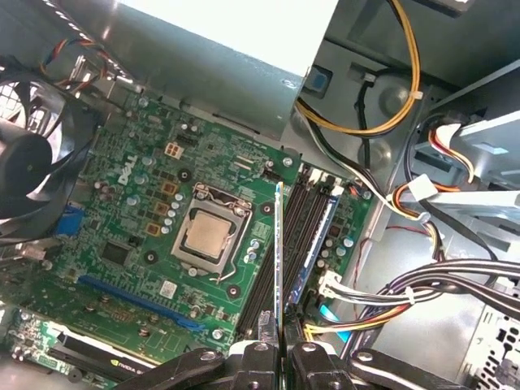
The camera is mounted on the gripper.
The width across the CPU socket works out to fifty millimetres.
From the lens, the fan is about one hundred eighty-eight millimetres away.
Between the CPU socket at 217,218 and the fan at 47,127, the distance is one hundred thirty-three millimetres.
